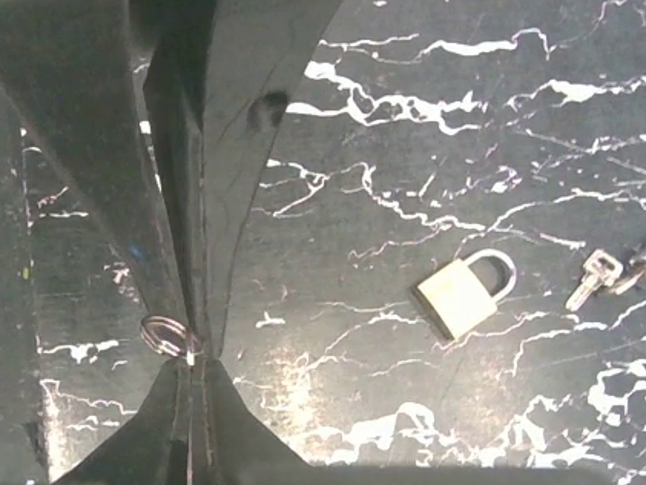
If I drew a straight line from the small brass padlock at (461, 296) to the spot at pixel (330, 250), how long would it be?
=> About 0.078m
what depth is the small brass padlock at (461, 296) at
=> About 0.395m
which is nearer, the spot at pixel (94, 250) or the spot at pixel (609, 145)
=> The spot at pixel (94, 250)
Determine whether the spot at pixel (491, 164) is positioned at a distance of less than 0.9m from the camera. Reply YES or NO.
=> YES
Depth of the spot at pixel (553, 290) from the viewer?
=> About 0.419m
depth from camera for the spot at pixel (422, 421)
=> About 0.382m
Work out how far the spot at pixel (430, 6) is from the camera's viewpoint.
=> About 0.454m
